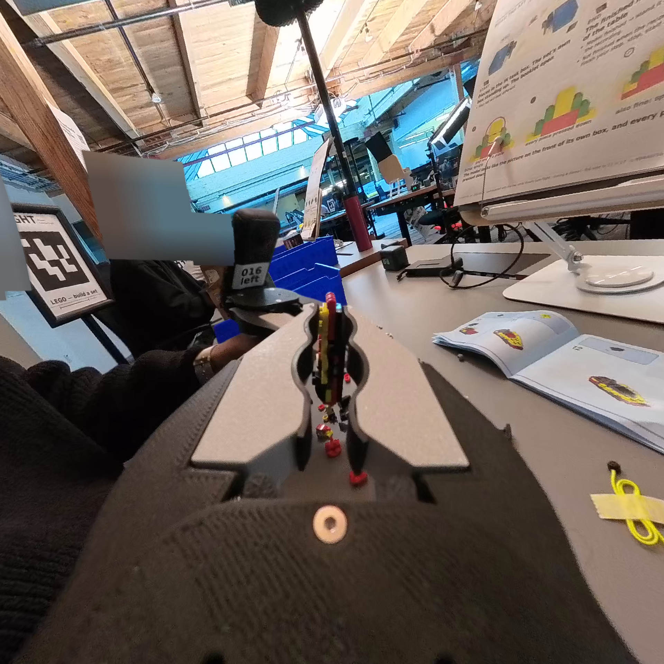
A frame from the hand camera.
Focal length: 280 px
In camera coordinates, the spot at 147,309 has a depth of 111 centimeters.
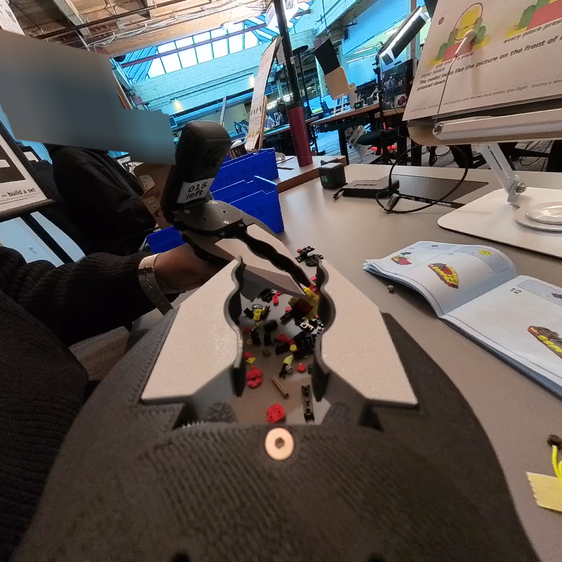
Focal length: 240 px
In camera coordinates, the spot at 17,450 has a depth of 17 centimeters.
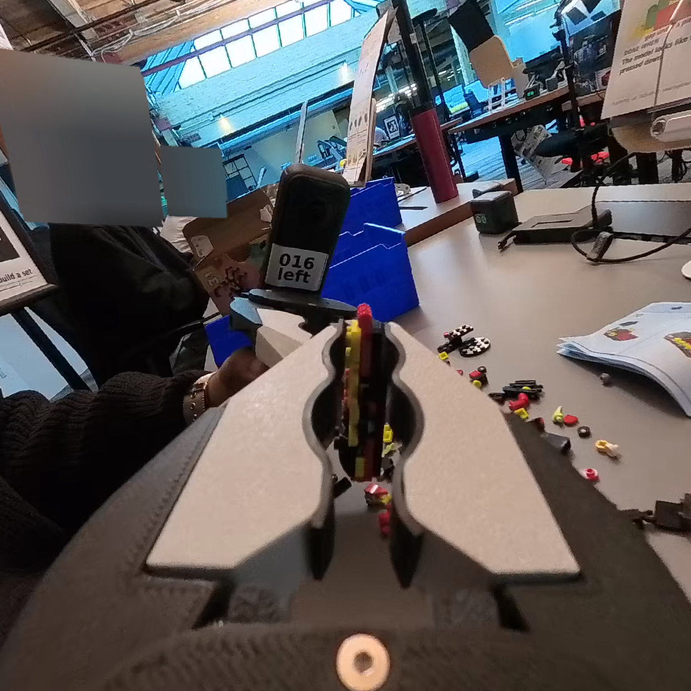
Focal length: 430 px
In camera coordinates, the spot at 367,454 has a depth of 15 centimeters.
